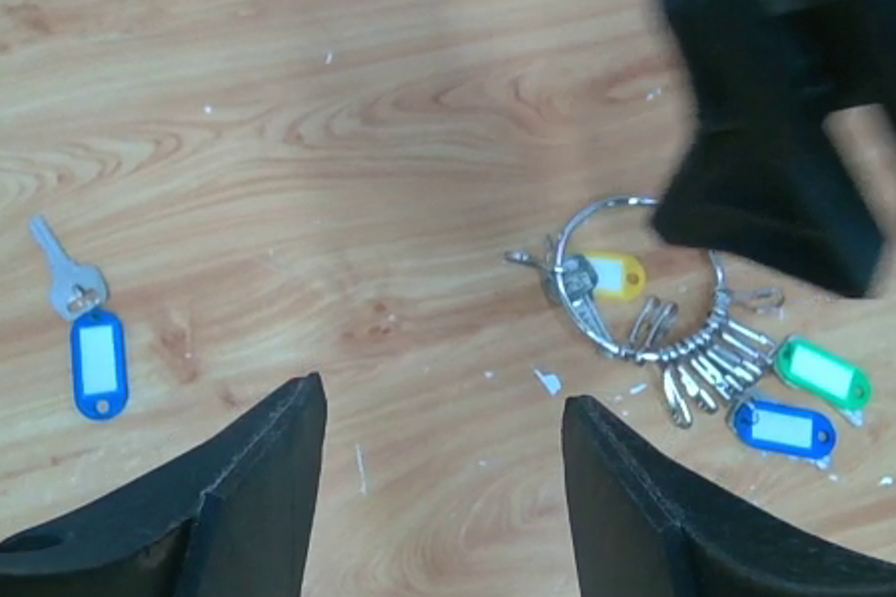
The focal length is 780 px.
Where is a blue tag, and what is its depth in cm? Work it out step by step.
Location: (98, 344)
Edge pixels: (96, 310), (103, 419)
Size in pixels = sqrt((103 - 96)^2 + (419 - 310)^2) = 109 px
Actual size ≈ 4.8 cm
Distance from the camera = focal length * actual size / size in pixels = 780 * 4.8 / 109 = 34.3 cm
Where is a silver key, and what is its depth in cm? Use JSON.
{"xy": [80, 292], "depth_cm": 34.5}
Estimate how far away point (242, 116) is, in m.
0.376
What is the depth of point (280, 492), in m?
0.114
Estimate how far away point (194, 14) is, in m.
0.385
